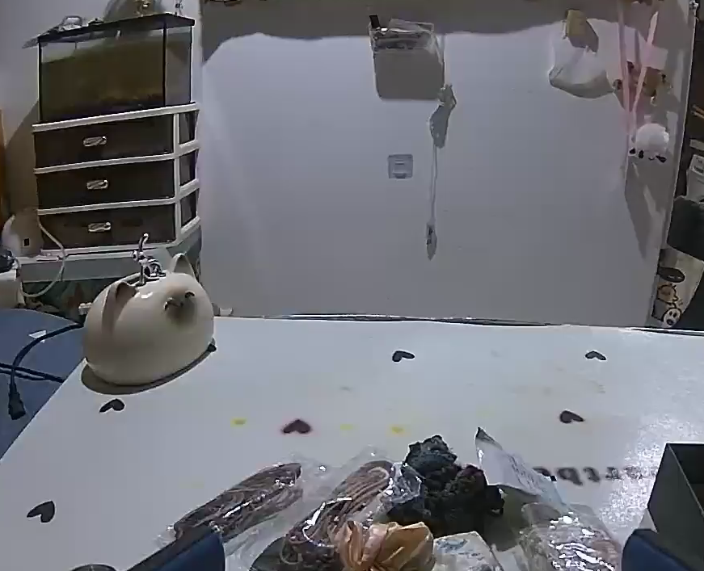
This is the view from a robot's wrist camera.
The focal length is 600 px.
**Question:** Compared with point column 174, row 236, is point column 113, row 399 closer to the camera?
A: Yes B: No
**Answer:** A

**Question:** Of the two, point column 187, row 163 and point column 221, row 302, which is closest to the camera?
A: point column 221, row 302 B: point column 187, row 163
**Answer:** B

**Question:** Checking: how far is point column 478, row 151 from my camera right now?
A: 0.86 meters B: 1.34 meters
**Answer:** B

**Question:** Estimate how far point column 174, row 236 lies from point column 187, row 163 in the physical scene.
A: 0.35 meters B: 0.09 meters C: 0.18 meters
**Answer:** C

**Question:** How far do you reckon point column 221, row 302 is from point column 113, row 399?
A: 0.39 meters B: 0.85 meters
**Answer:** B

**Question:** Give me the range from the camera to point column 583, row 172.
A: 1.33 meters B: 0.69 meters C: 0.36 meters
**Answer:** A

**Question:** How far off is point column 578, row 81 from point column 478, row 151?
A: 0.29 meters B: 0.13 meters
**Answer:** A

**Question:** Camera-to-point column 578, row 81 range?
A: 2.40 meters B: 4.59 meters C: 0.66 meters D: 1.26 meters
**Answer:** D

